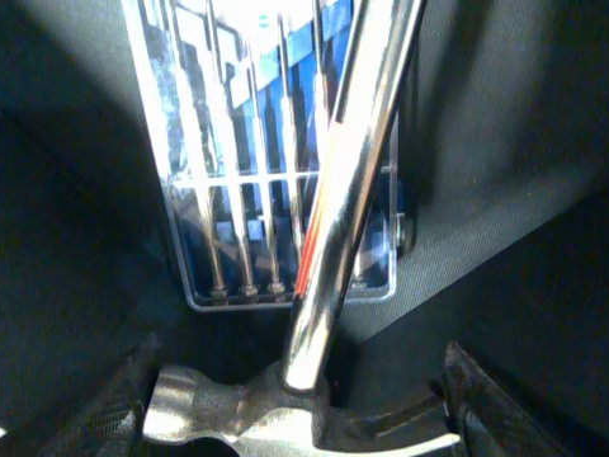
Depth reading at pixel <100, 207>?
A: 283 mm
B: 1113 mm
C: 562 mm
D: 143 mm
D: 143 mm
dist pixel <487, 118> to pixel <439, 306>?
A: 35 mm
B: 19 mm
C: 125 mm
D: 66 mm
D: 66 mm
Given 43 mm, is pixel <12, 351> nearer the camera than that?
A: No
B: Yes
A: No
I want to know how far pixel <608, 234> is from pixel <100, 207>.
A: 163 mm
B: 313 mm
A: 163 mm
